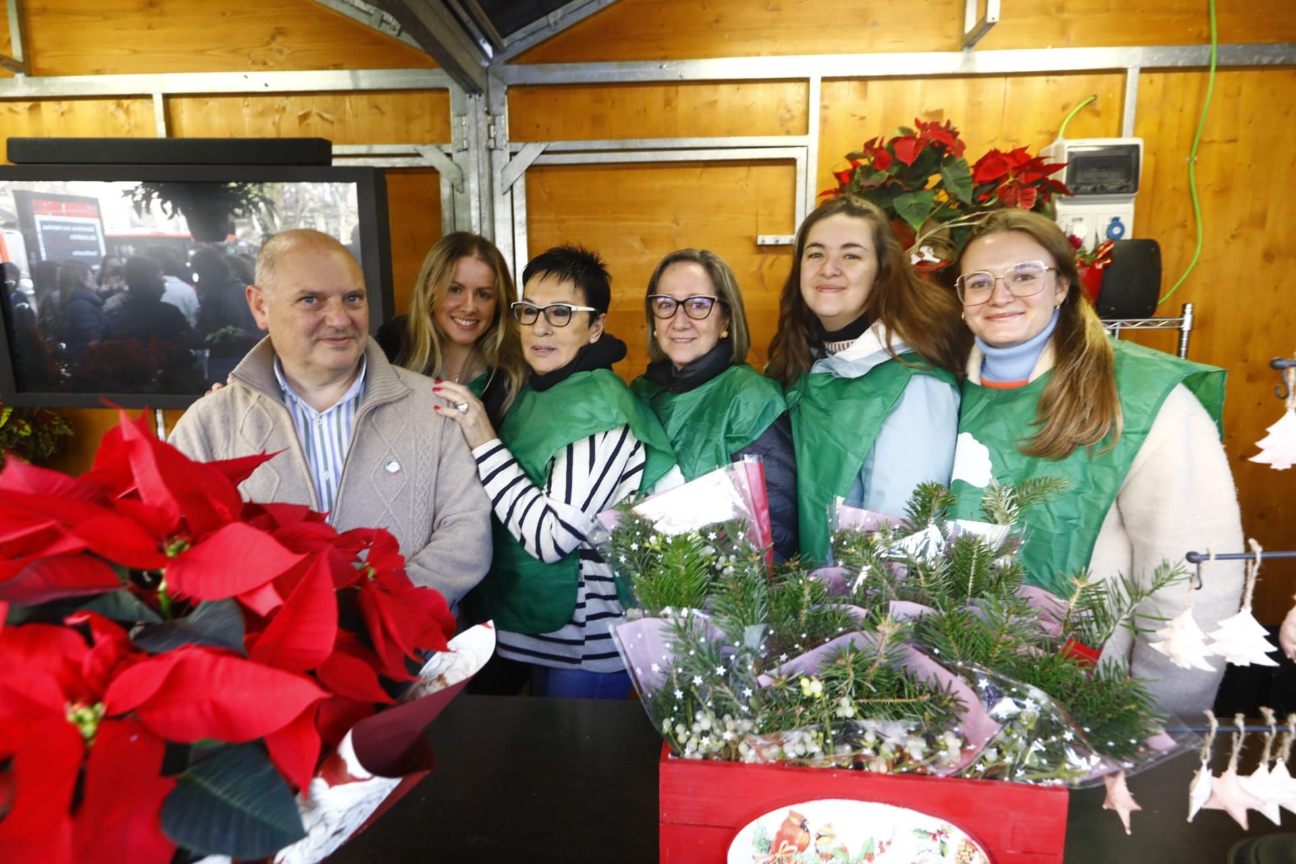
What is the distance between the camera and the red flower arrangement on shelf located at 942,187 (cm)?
167 cm
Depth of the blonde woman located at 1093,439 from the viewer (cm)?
108 cm
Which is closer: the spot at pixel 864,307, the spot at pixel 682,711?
The spot at pixel 682,711
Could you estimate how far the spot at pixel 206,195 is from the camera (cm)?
204 cm
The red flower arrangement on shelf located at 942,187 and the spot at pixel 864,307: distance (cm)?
48 cm
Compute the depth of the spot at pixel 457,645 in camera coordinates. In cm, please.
61 cm
